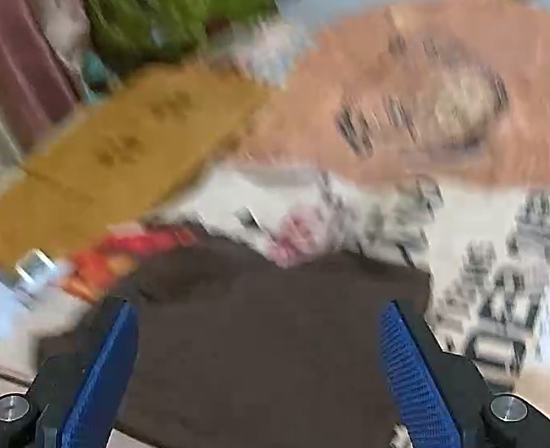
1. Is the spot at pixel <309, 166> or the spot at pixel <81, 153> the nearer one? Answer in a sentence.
The spot at pixel <309, 166> is nearer the lens.
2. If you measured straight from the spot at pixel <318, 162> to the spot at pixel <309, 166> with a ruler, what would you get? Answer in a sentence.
It comes to 1.2 centimeters.
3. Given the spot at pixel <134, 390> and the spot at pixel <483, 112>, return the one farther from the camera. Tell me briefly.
the spot at pixel <483, 112>
